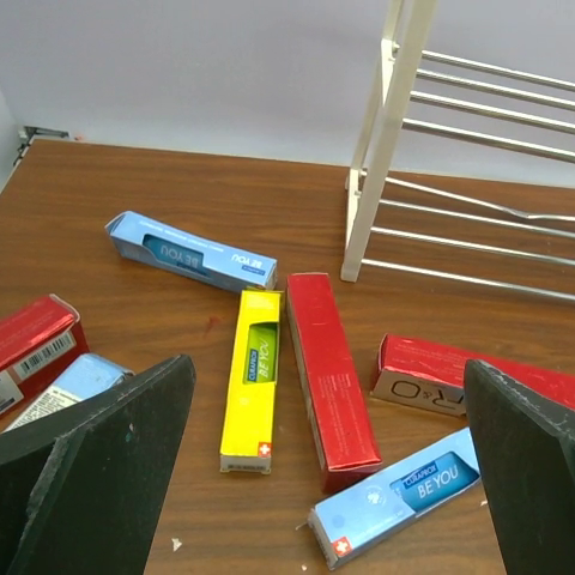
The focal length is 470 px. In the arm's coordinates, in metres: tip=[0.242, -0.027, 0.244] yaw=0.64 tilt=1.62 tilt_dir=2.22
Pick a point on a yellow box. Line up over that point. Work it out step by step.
Yellow box: at (247, 428)
Spot straight below the gripper: (277, 568)
Offset right in the picture ~ -0.032 m
Offset up in the picture ~ 0.082 m
Picture right, in the arm's axes = (cos(yaw), sin(yaw)) = (cos(0.64), sin(0.64)) = (0.802, 0.597)
Picture up, in the arm's axes = (-sin(yaw), cos(yaw)) = (-0.597, 0.802)
Move = offset right * picture right + offset up * picture up = -0.032 * (0.802, 0.597) + 0.082 * (-0.597, 0.802) = (-0.075, 0.047) m
Target = tip + move = (0.242, -0.027) + (-0.075, 0.047) = (0.167, 0.020) m
Length of the move = sqrt((-0.075)**2 + 0.047**2) = 0.089 m
Lined up before moving (within 0.02 m)? 0.089 >= 0.02, so no
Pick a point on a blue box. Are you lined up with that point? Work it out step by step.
Blue box: at (383, 503)
Spot straight below the gripper: (277, 568)
Offset right in the picture ~ 0.068 m
Offset up in the picture ~ 0.035 m
Picture right, in the arm's axes = (cos(yaw), sin(yaw)) = (cos(0.64), sin(0.64)) = (0.802, 0.597)
Picture up, in the arm's axes = (-sin(yaw), cos(yaw)) = (-0.597, 0.802)
Move = offset right * picture right + offset up * picture up = 0.068 * (0.802, 0.597) + 0.035 * (-0.597, 0.802) = (0.034, 0.069) m
Target = tip + move = (0.242, -0.027) + (0.034, 0.069) = (0.276, 0.042) m
Length of the move = sqrt(0.034**2 + 0.069**2) = 0.077 m
Lined up (within 0.02 m)? 0.077 >= 0.02, so no
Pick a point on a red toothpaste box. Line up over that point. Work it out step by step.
Red toothpaste box: at (421, 371)
Spot straight below the gripper: (277, 568)
Offset right in the picture ~ 0.103 m
Offset up in the picture ~ 0.138 m
Picture right, in the arm's axes = (cos(yaw), sin(yaw)) = (cos(0.64), sin(0.64)) = (0.802, 0.597)
Picture up, in the arm's axes = (-sin(yaw), cos(yaw)) = (-0.597, 0.802)
Move = offset right * picture right + offset up * picture up = 0.103 * (0.802, 0.597) + 0.138 * (-0.597, 0.802) = (0.000, 0.172) m
Target = tip + move = (0.242, -0.027) + (0.000, 0.172) = (0.242, 0.145) m
Length of the move = sqrt(0.000**2 + 0.172**2) = 0.172 m
Lined up before moving (within 0.02 m)? 0.172 >= 0.02, so no
